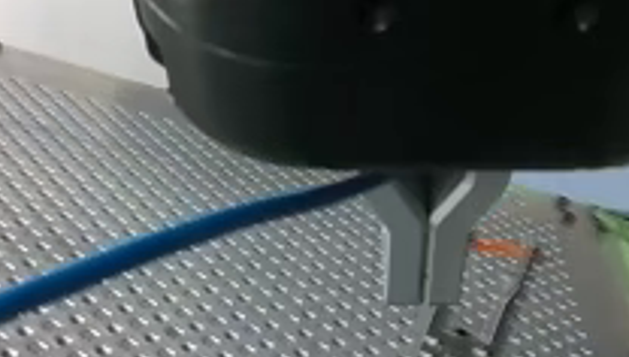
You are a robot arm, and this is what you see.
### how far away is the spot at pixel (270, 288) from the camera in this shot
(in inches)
22.0 inches

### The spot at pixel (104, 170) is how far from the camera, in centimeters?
64.4 centimeters

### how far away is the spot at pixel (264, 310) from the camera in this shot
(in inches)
21.2 inches

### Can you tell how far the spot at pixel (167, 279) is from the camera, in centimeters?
54.2 centimeters

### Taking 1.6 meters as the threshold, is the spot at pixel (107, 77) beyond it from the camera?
nope

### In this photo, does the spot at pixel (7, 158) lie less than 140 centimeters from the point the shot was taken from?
yep

